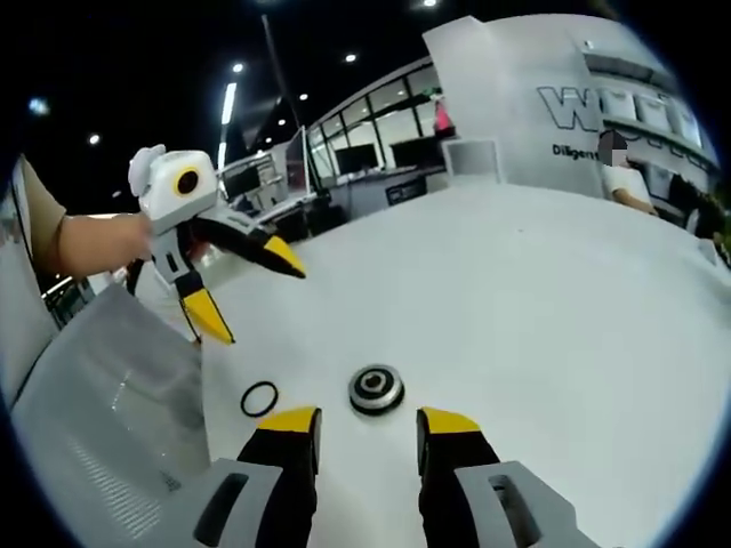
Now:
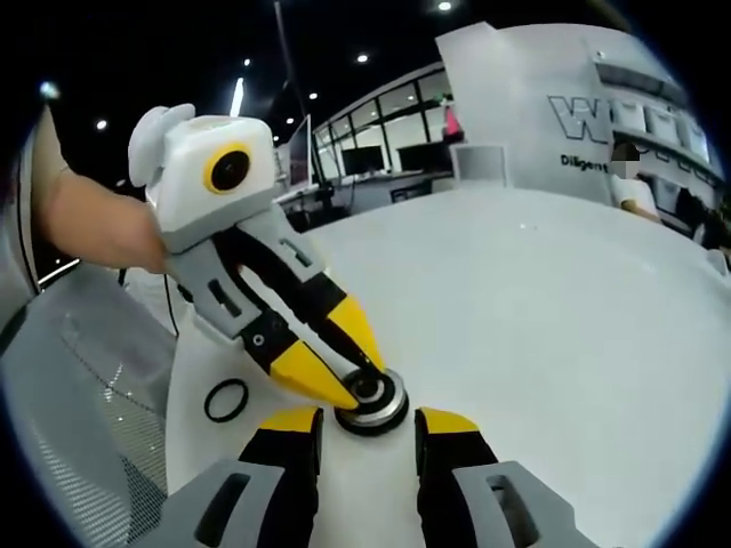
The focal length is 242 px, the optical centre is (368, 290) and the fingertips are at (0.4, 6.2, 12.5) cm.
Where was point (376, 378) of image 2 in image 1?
[377, 372]
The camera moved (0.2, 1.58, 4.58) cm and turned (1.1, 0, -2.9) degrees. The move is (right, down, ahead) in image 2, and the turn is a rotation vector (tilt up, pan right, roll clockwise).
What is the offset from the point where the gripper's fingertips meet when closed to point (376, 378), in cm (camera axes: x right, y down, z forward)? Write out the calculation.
Same point in image 1: (377, 372)
Lens distortion: small
With the camera's turn undone = (377, 372) rotated by (-1.1, 0, 2.9) degrees = (373, 378)
Shift in x = 373 - 376 = -3 px, too small to triangulate
Estimated depth ≈ 13.3 cm
Right of the camera ≈ 0.5 cm
Down from the camera ≈ 5.1 cm
From the fingertips = (right, down, depth) - fingertips = (0.5, 5.1, 13.3) - (0.4, 6.2, 12.5) = (0.1, -1.1, 0.8) cm
Would closing now pinch that exact spot? maybe
